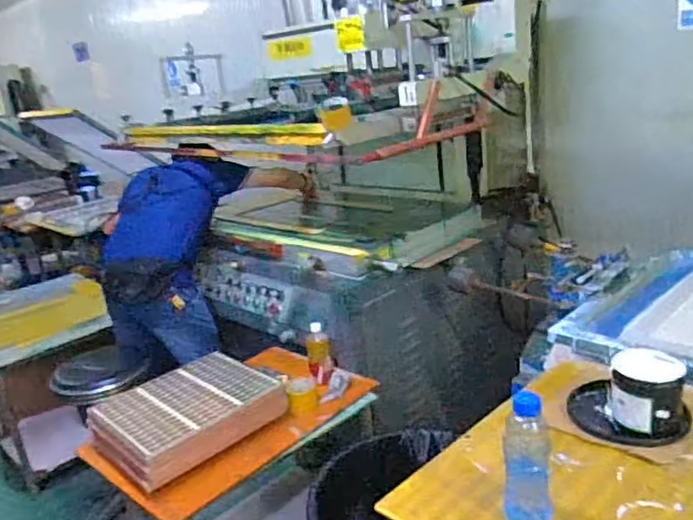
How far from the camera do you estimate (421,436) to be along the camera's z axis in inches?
67.43

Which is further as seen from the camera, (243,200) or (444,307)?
(243,200)

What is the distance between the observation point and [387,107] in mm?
1820

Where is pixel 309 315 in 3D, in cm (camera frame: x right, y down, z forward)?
(-12.4, 18.4, 200.0)

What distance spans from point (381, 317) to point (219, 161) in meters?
0.98

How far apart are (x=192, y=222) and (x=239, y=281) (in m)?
0.34

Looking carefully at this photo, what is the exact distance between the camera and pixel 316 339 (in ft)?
5.92

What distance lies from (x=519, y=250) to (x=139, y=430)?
1496mm

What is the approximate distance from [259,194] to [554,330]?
5.385ft

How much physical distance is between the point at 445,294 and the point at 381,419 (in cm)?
50.1

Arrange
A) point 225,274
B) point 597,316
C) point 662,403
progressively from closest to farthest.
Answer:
1. point 662,403
2. point 597,316
3. point 225,274

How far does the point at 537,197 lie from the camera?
2.54 metres

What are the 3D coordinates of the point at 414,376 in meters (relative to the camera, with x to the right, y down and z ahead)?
(0.236, 0.405, 2.090)

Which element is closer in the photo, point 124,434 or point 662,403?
point 662,403

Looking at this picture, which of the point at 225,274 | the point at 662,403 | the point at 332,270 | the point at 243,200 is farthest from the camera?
the point at 243,200

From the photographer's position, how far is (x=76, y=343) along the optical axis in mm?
2450

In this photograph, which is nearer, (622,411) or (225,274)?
(622,411)

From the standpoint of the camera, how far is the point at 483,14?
2.12 meters

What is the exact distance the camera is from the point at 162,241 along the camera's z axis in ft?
7.83

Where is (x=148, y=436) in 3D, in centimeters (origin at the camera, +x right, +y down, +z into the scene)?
(-48.4, 43.3, 146.6)

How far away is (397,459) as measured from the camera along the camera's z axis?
168.2cm

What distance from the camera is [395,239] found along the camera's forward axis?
6.608ft

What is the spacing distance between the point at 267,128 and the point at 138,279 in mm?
755
